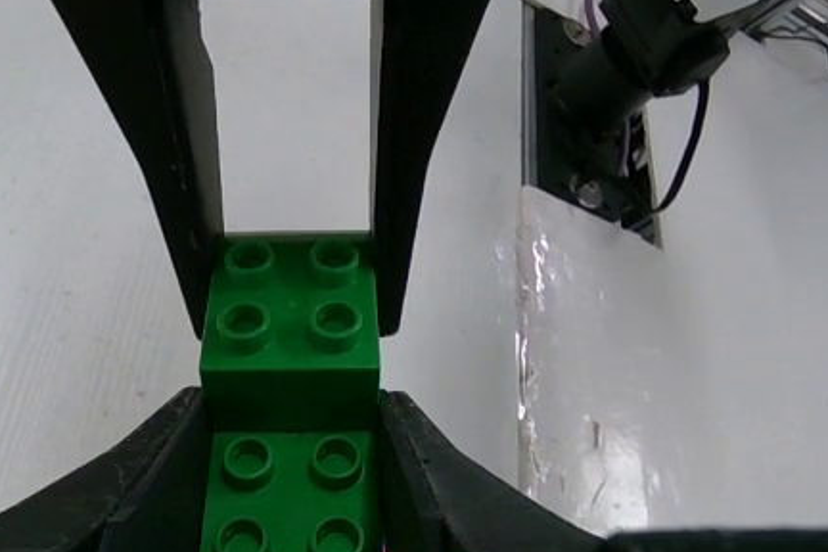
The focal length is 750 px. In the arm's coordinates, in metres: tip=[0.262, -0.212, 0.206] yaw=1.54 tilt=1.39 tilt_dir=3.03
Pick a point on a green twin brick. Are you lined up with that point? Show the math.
Green twin brick: at (290, 516)
Spot straight below the gripper: (292, 406)
Gap right in the image ≈ -0.004 m
Gap up in the image ≈ -0.024 m
Image right, in the arm's axes = (cos(yaw), sin(yaw)) = (cos(1.54), sin(1.54)) = (0.031, 1.000)
Image up, in the arm's axes = (-sin(yaw), cos(yaw)) = (-1.000, 0.031)
Move = gap right × image right + gap up × image up = -0.004 × (0.031, 1.000) + (-0.024) × (-1.000, 0.031) = (0.024, -0.005) m
Goal = tip + move = (0.262, -0.212) + (0.024, -0.005) = (0.286, -0.217) m
Distance to move = √(0.024² + (-0.005)²) = 0.025 m
Lined up (within 0.02 m)? 0.025 ≥ 0.02, so no
